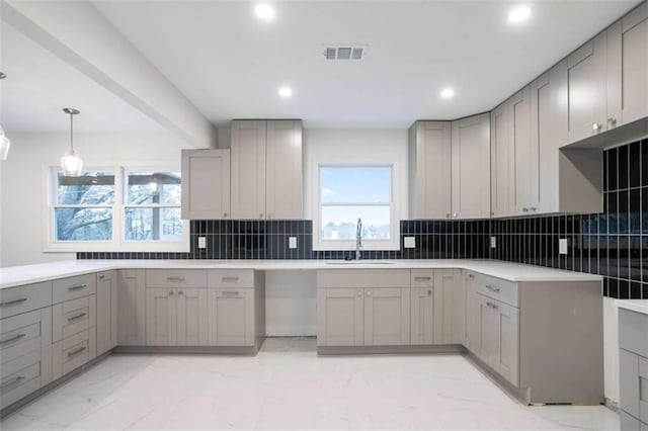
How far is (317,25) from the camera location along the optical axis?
200 centimetres

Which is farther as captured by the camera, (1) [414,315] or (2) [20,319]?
(1) [414,315]

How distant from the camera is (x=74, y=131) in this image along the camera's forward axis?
407 centimetres

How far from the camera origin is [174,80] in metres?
2.73

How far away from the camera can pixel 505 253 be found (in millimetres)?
3686

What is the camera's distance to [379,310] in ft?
10.9

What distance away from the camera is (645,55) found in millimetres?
1766

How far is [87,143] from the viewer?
414 cm

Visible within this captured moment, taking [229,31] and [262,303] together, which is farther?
[262,303]

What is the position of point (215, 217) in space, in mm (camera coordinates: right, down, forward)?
(-1175, 16, 3727)

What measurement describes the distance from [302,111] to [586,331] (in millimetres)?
2953

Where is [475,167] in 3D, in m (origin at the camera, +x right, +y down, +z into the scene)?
(1.56, -0.50, 3.56)

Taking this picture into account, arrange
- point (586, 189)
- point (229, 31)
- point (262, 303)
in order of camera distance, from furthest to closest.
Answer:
point (262, 303) > point (586, 189) > point (229, 31)

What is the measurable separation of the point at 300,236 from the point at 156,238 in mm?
1727

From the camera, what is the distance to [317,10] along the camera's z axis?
186 cm

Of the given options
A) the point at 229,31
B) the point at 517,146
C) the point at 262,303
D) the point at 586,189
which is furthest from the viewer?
the point at 262,303

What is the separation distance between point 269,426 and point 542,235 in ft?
8.93

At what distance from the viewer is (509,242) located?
3.61 metres

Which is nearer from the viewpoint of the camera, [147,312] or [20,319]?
[20,319]

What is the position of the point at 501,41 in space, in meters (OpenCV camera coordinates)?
(1.12, -1.09, 2.17)

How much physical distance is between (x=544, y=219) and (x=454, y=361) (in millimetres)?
1529

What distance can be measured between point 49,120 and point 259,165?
2.31 meters

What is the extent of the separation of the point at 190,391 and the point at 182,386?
0.36 feet
